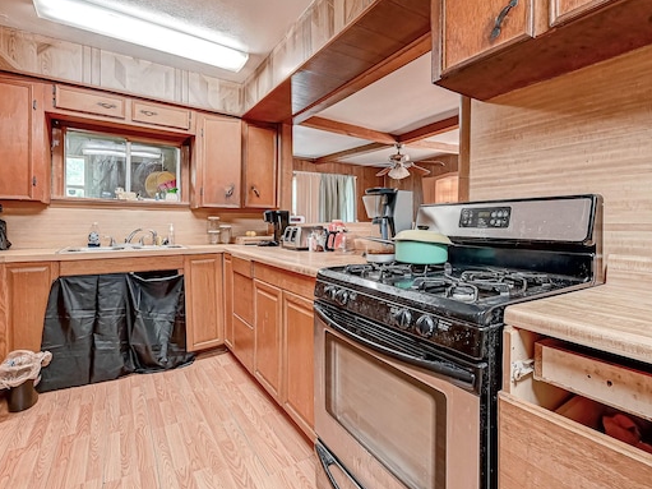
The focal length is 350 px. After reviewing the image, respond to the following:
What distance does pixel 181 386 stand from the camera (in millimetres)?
2377

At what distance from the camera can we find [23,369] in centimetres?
213

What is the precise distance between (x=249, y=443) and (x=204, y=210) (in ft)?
7.16

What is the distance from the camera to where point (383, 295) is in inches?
40.0

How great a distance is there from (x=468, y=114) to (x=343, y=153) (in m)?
4.45

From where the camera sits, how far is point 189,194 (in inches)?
128

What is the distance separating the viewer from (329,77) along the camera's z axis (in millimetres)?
2250

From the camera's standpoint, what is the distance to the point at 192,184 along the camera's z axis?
3185 mm

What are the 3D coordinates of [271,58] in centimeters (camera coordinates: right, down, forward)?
(-40, -140, 262)

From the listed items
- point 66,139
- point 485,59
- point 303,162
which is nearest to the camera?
point 485,59

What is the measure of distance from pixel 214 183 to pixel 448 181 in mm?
4601

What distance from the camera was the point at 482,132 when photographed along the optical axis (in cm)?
155

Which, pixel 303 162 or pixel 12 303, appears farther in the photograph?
pixel 303 162

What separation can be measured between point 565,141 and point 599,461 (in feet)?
3.60

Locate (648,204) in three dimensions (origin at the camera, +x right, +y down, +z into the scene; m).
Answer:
(1.01, -0.12, 1.02)

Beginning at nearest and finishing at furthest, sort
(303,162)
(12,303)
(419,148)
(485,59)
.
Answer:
1. (485,59)
2. (12,303)
3. (419,148)
4. (303,162)

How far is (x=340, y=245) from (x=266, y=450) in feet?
3.92

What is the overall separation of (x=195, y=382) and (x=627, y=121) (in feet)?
8.70

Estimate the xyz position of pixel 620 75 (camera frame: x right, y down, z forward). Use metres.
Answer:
(0.98, -0.56, 1.09)

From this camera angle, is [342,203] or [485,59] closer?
[485,59]

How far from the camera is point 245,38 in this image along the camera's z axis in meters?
2.46

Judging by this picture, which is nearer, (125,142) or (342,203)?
(125,142)

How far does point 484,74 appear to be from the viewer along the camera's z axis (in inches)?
49.9
